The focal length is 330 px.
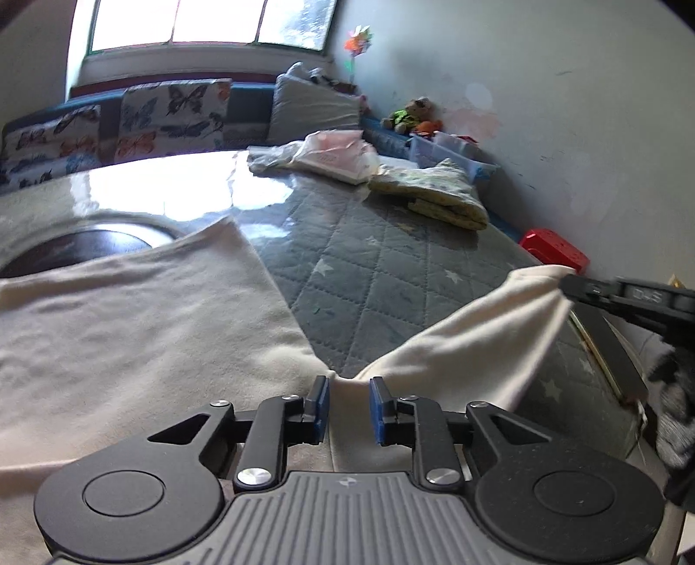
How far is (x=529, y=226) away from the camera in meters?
1.415

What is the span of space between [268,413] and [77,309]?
210mm

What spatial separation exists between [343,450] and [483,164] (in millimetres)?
1545

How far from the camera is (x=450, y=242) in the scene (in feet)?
1.312

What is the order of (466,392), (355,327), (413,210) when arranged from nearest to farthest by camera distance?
(466,392) → (355,327) → (413,210)

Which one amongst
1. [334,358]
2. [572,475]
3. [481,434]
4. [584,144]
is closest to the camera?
[572,475]

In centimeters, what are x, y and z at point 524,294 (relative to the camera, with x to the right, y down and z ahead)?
(12.9, -0.9, 21.4)

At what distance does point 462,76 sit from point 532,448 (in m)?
2.019

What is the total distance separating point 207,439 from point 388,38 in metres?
2.569

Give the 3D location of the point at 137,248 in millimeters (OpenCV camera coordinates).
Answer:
(-204, -55, 259)

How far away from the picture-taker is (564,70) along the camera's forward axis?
3.168 ft

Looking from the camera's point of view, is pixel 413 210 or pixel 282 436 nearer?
pixel 282 436

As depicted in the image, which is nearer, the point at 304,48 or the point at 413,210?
the point at 413,210

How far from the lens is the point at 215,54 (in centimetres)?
169.3

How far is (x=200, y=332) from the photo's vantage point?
0.648ft

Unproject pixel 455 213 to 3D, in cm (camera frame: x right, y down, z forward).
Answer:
(15.5, -13.5, 44.2)

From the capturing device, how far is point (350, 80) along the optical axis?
2102mm

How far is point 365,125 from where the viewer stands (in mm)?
1905

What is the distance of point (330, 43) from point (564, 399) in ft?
10.133

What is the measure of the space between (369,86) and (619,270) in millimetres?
2042

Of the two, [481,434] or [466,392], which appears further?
[466,392]

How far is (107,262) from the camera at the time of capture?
0.225 metres

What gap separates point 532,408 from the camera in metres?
0.212
